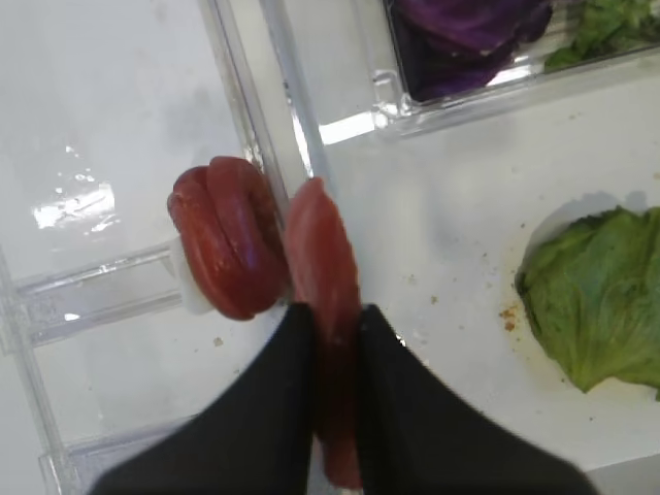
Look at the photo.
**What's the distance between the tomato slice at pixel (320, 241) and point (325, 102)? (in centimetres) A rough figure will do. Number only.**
18

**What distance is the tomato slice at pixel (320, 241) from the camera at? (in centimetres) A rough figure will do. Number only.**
11

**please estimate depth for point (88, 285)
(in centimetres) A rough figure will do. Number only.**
30

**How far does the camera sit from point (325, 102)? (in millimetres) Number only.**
280

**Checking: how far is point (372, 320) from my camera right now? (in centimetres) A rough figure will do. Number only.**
11

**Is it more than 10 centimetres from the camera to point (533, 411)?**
Yes

